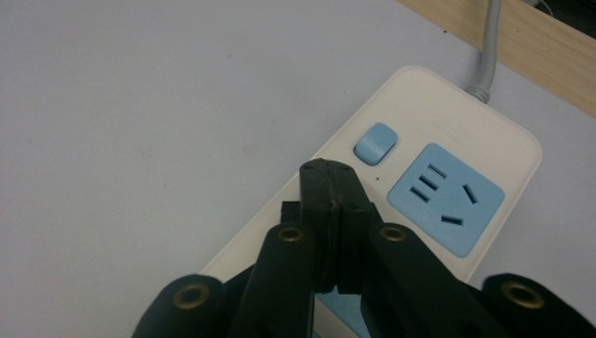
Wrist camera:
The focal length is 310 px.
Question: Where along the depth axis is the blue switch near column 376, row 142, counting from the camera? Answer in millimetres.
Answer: Roughly 120 millimetres

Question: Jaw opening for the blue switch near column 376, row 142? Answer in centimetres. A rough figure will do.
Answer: Roughly 1 centimetre

